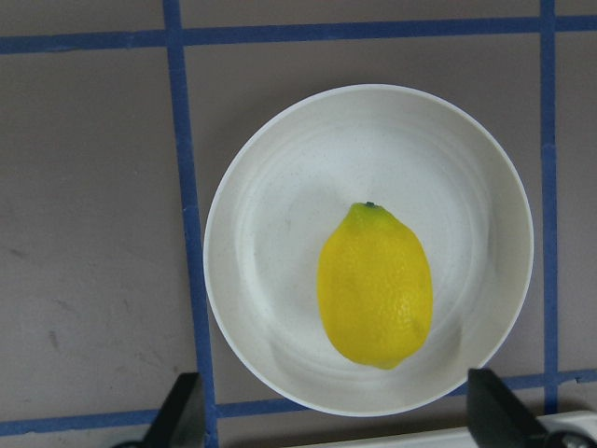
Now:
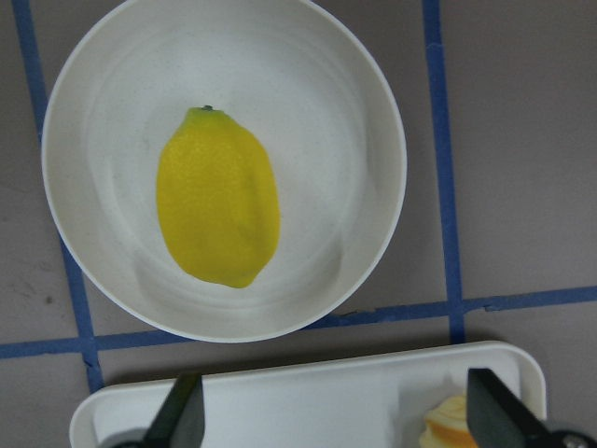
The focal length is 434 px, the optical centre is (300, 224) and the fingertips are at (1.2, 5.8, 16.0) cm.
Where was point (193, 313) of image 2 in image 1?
[322, 385]
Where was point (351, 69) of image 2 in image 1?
[484, 167]
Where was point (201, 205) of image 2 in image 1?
[379, 300]
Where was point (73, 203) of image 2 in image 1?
[221, 280]
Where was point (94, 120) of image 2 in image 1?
[244, 202]
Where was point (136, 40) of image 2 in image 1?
[293, 132]
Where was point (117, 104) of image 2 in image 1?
[265, 187]
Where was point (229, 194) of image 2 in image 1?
[404, 291]
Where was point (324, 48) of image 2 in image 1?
[460, 146]
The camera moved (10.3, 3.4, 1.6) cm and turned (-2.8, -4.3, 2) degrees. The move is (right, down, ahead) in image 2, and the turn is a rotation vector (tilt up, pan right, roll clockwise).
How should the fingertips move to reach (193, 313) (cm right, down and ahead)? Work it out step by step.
Same point in image 1: (322, 385)
Lens distortion: small
With the camera's turn undone = (322, 385) rotated by (2.8, 4.3, -2) degrees = (359, 361)
Parallax in x = 359 − 193 = 166 px
Pixels from centre = 359 − 300 = 59 px
Depth = (focal length × move right − pixels from centre × move ahead) ÷ parallax = (434 × 10.3 − 59 × 1.6) ÷ 166 = (4470.2 − 94.4) ÷ 166 = 4375.8 ÷ 166 = 26.4 cm
Right of the camera = (x − centre x) × depth ÷ focal length = (193 − 300) × 26.4 ÷ 434 = -6.5 cm
Down from the camera = (y − centre y) × depth ÷ focal length = (313 − 224) × 26.4 ÷ 434 = 5.4 cm
From the fingertips = (right, down, depth) − fingertips = (-6.5, 5.4, 26.4) − (1.2, 5.8, 16.0) = (-7.7, -0.4, 10.4) cm
Between the fingers? no
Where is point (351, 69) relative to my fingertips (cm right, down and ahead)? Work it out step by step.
Same point in image 1: (484, 167)
Lens distortion: small
With the camera's turn undone = (484, 167) rotated by (2.8, 4.3, -2) degrees = (523, 136)
Parallax in x = 523 − 351 = 172 px
Pixels from centre = 523 − 300 = 223 px
Depth = (focal length × move right − pixels from centre × move ahead) ÷ parallax = (434 × 10.3 − 223 × 1.6) ÷ 172 = (4470.2 − 356.8) ÷ 172 = 4113.4 ÷ 172 = 23.9 cm
Right of the camera = (x − centre x) × depth ÷ focal length = (351 − 300) × 23.9 ÷ 434 = 2.8 cm
Down from the camera = (y − centre y) × depth ÷ focal length = (69 − 224) × 23.9 ÷ 434 = -8.5 cm
From the fingertips = (right, down, depth) − fingertips = (2.8, -8.5, 23.9) − (1.2, 5.8, 16.0) = (1.6, -14.3, 7.9) cm
Between the fingers? no
